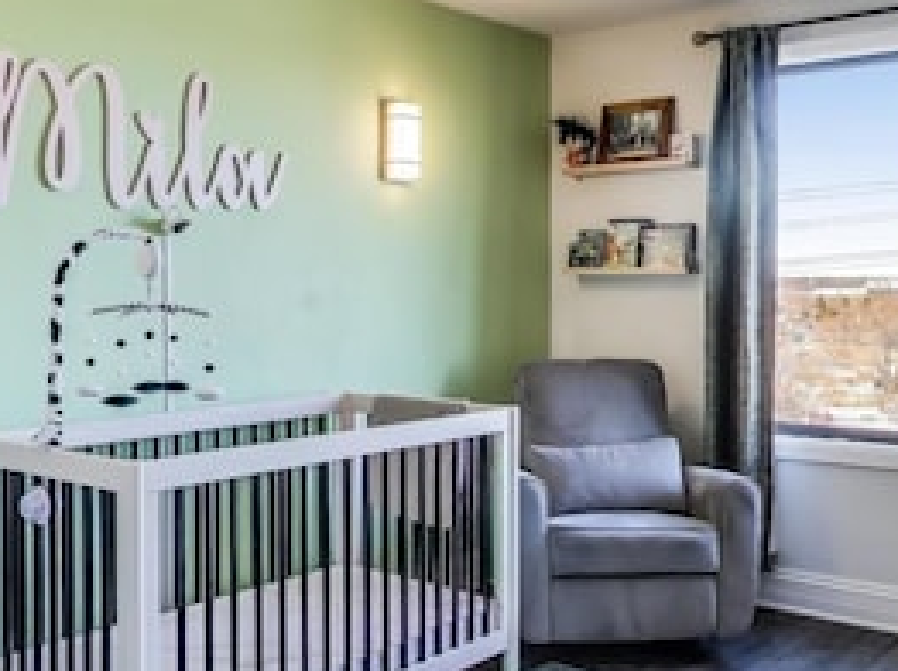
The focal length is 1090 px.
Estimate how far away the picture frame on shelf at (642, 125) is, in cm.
447.3
